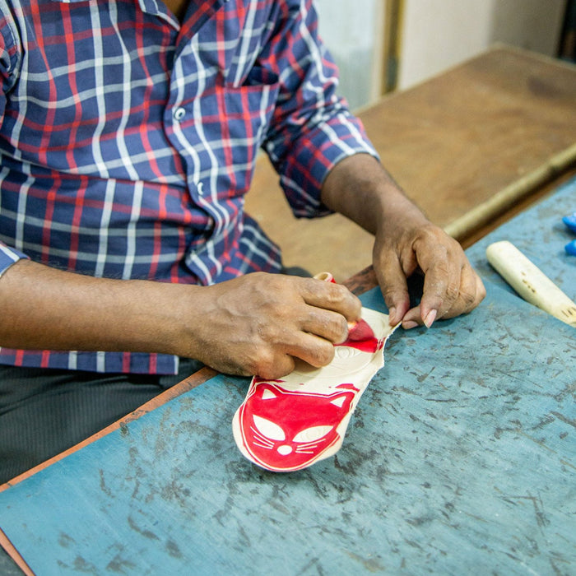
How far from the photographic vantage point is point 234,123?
1039 mm

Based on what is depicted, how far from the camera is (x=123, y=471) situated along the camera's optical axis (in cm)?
67

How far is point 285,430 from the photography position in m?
0.71

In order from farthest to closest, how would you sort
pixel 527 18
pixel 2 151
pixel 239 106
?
pixel 527 18
pixel 239 106
pixel 2 151

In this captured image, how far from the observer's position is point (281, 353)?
0.77 meters

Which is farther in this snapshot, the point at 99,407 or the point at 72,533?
the point at 99,407

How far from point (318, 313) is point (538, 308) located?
35 cm

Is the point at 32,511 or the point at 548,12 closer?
the point at 32,511

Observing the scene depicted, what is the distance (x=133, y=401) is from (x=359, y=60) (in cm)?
225

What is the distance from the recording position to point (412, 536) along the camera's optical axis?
604 millimetres

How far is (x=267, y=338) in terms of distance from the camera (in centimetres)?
76

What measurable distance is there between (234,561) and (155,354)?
462 mm

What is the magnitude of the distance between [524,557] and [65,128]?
784 mm

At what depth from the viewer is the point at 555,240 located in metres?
1.03

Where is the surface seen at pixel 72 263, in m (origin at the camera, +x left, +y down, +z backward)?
(0.34, -0.04, -0.95)

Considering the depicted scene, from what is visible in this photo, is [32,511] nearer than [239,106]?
Yes

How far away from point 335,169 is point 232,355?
51 centimetres

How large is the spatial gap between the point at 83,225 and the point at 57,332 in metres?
0.20

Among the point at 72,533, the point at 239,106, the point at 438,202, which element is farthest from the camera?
the point at 438,202

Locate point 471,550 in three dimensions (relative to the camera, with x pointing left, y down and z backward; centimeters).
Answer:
(-18, 26, -59)

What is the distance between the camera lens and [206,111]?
3.28 ft

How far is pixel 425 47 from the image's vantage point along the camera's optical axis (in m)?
2.86

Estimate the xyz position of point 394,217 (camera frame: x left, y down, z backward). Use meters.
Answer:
(-0.18, -0.12, -1.00)
